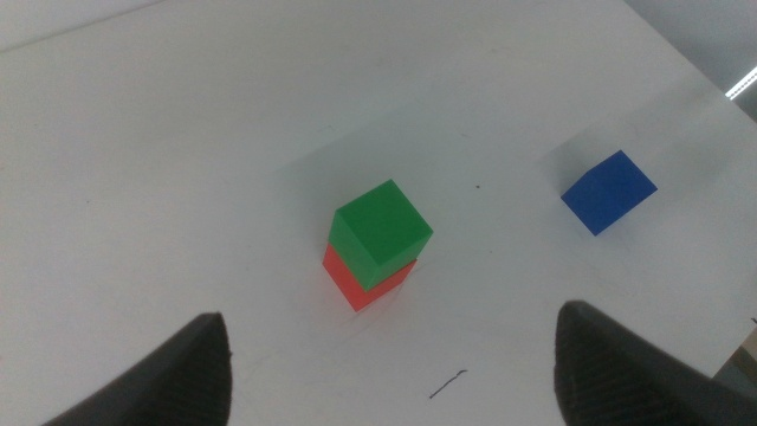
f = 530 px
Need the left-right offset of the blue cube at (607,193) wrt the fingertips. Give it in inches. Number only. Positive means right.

8

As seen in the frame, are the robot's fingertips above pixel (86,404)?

yes

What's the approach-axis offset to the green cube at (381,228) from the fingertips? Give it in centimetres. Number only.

23

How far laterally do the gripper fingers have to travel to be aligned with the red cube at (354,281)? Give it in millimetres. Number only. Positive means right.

-22

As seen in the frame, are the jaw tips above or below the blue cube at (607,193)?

below

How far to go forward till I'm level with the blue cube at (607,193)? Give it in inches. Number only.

14

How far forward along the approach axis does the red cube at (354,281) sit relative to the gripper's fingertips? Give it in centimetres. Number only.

26

